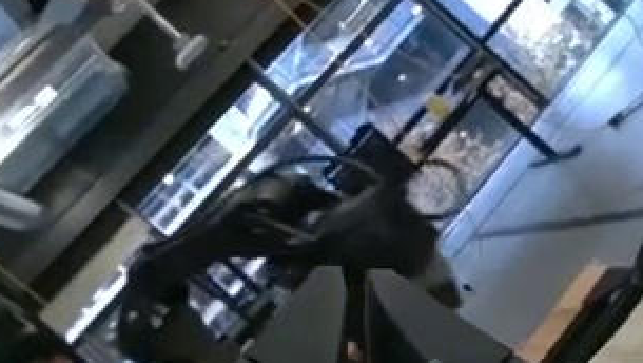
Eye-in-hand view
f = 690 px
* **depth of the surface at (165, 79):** 4.60 meters
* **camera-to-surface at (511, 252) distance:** 4.16 meters
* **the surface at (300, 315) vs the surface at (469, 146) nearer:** the surface at (300, 315)
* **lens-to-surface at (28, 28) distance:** 3.16 meters
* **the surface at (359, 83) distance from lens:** 4.74 meters
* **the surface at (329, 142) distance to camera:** 4.71 meters
